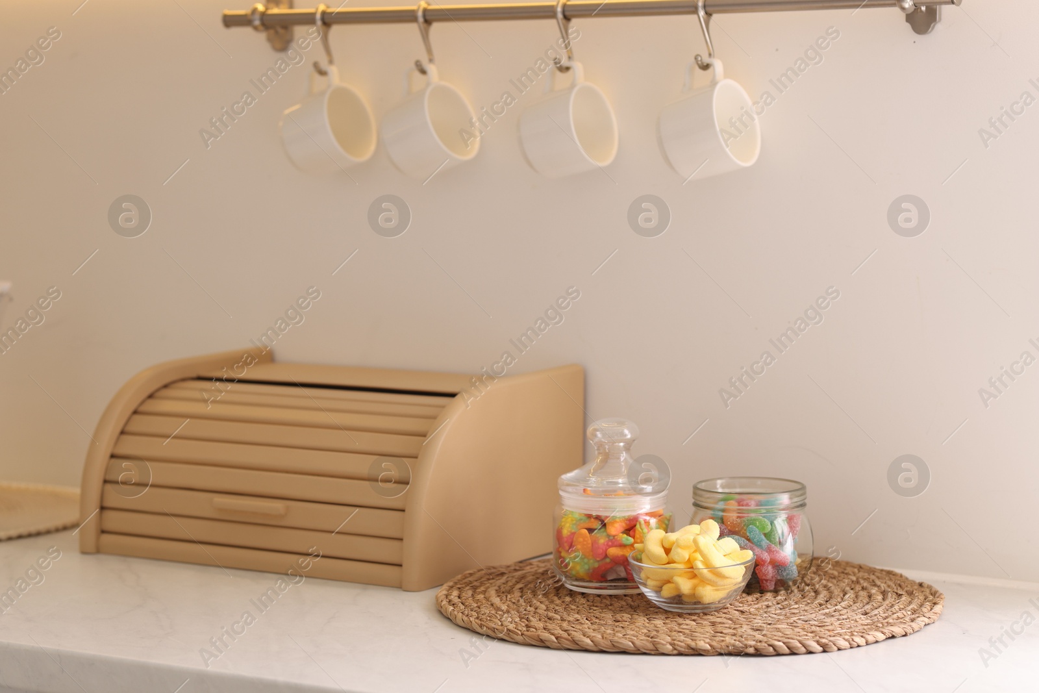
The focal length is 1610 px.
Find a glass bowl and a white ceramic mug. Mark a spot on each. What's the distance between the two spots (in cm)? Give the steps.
Glass bowl: pixel (692, 583), depth ~ 119.5 cm
White ceramic mug: pixel (711, 128), depth ~ 129.4 cm
Offset across the image ~ 35.2 cm
Depth offset = 129.4 - 119.5 = 9.9 cm
Total distance = sqrt(offset across the image**2 + depth offset**2) = sqrt(35.2**2 + 9.9**2) = 36.6 cm
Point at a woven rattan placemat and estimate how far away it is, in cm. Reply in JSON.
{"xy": [727, 630], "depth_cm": 116.8}
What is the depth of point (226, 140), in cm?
159.7
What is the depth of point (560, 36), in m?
1.439
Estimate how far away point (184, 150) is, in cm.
161.6
